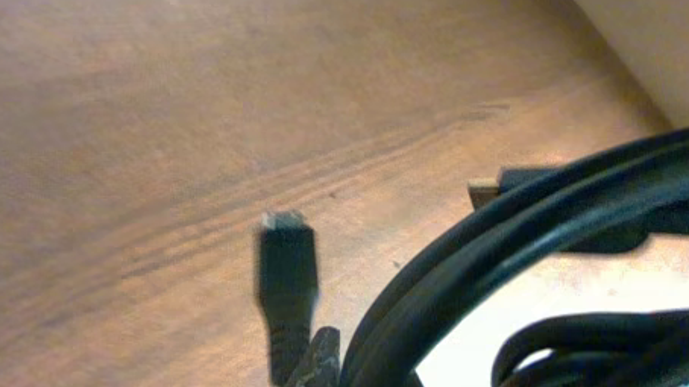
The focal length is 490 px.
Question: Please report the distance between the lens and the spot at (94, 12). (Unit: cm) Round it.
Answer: Maybe 40 cm.

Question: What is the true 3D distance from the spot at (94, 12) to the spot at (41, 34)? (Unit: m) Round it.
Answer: Just about 0.05 m.

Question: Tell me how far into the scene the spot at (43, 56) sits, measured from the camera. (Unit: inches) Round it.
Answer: It's 15 in away.

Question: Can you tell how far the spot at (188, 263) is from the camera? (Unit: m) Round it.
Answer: The spot at (188, 263) sits about 0.35 m away.

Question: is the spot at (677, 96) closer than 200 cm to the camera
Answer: yes

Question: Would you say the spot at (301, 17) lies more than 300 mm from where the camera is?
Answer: yes

